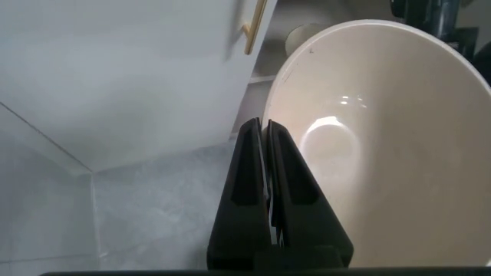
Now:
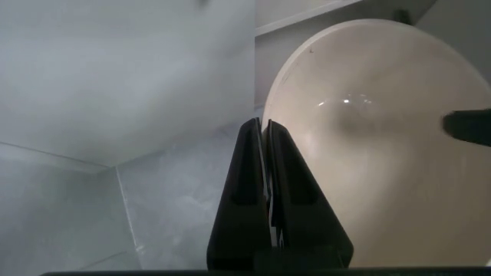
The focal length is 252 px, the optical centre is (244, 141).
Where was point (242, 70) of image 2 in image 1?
[232, 106]
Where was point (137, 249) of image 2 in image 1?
[100, 256]
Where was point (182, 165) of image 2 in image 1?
[157, 180]
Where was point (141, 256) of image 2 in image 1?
[103, 263]
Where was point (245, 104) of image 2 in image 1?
[223, 133]
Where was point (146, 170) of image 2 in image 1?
[121, 181]
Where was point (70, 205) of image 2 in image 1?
[59, 199]
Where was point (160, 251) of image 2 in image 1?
[124, 259]
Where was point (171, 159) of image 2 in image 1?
[147, 173]
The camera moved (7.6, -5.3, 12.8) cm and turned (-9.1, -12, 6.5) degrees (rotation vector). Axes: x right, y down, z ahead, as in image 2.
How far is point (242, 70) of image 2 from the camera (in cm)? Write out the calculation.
In image 1: (232, 106)
Lens distortion: small
Without the rotation = (232, 106) rotated by (9.1, 12, -6.5) degrees = (279, 62)
Shift in x = 279 - 242 = 37 px
Pixels from centre = 279 - 244 = 35 px
Depth = (focal length * move right - pixels from centre * move ahead) / shift = (252 * 7.6 - 35 * 12.8) / 37 = (1915.2 - 448) / 37 = 1467.2 / 37 = 39.7 cm
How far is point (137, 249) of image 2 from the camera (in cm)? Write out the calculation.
In image 1: (100, 256)
Lens distortion: small
Without the rotation = (100, 256) rotated by (9.1, 12, -6.5) degrees = (179, 214)
Shift in x = 179 - 137 = 42 px
Pixels from centre = 179 - 244 = -65 px
Depth = (focal length * move right - pixels from centre * move ahead) / shift = (252 * 7.6 - (-65) * 12.8) / 42 = (1915.2 - (-832)) / 42 = 2747.2 / 42 = 65.4 cm
